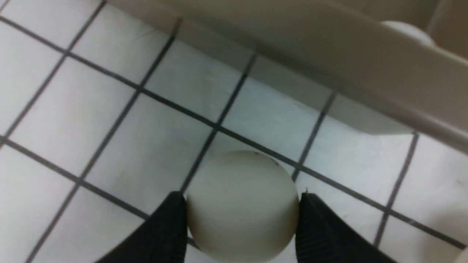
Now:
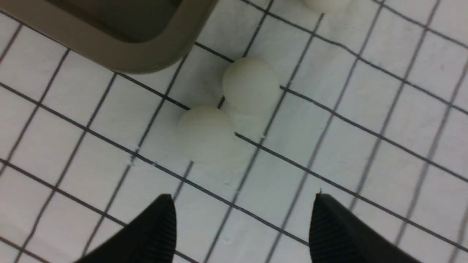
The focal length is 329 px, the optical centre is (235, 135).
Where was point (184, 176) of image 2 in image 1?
out of view
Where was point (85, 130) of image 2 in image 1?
out of view
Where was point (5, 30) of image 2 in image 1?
[104, 101]
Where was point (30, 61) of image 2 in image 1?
[146, 154]
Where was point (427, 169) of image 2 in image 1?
out of view
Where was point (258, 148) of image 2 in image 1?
out of view
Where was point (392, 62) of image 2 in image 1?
out of view
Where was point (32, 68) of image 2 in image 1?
[150, 166]
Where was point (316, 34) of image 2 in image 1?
out of view
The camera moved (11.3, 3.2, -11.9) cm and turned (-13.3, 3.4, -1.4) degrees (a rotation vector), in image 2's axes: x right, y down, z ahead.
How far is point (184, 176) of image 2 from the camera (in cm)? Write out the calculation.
Same point in image 1: out of view, so can't triangulate
Depth ≈ 25.6 cm
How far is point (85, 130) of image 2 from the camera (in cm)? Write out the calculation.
Same point in image 1: out of view, so can't triangulate
Depth ≈ 25.4 cm
